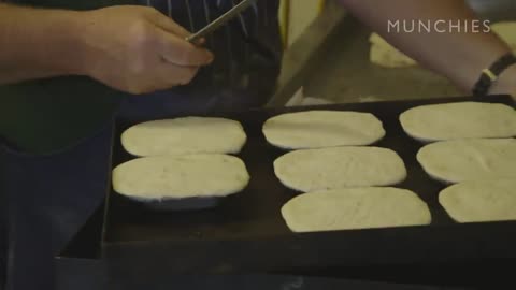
Q: closest to cam between the point at (402, 171) and the point at (63, 153)? Tell me briefly.
A: The point at (402, 171), I think.
Q: Determine whether the point at (427, 161) or the point at (133, 103) is closer to the camera. Answer in a sentence.
A: The point at (427, 161) is closer to the camera.
Q: distance camera the scored dough at (355, 209)
Tell me briefly.
A: 4.1 ft from the camera.
Q: Next, the distance between the scored dough at (355, 209) and the point at (402, 171). Answer in a sentence.
A: My estimate is 0.4 ft.
